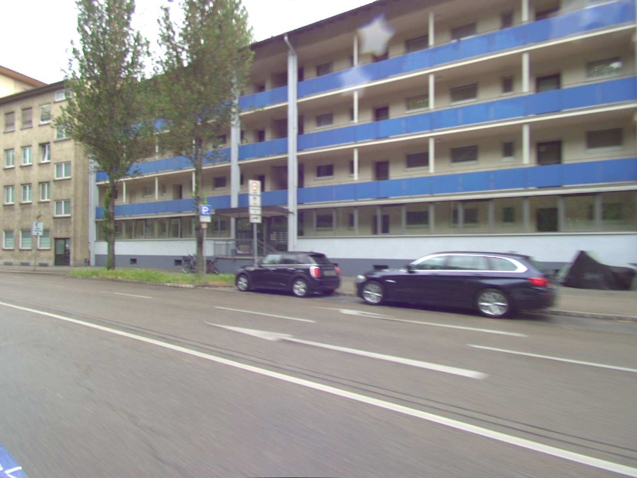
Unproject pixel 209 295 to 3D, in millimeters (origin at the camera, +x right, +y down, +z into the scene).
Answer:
(-3565, 1792, 12797)

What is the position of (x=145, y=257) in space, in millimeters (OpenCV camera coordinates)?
(-11337, 1158, 25464)

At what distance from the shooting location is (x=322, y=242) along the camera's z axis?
1922cm

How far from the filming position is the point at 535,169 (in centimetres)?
1503

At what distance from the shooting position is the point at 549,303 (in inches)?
327

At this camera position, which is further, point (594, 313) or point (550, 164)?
point (550, 164)

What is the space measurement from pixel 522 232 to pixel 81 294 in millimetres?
16370

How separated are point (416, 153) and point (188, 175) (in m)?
14.0

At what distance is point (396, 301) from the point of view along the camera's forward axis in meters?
10.3

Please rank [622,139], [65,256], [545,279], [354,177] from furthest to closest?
1. [65,256]
2. [354,177]
3. [622,139]
4. [545,279]

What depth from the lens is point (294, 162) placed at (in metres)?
19.9

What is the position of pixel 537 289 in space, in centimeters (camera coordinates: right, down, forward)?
(456, 102, 856)

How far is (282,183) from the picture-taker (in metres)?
23.5

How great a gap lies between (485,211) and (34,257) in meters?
30.8

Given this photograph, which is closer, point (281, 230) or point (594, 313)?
point (594, 313)

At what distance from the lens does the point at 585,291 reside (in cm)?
1296

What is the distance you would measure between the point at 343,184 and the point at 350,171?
76cm

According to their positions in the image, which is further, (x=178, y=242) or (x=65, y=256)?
(x=65, y=256)

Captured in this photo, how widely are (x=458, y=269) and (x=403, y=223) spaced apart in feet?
26.4

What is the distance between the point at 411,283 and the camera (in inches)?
397

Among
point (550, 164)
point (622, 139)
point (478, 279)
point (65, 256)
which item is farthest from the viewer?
point (65, 256)

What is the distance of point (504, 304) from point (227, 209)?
649 inches

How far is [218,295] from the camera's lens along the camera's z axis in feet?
42.1
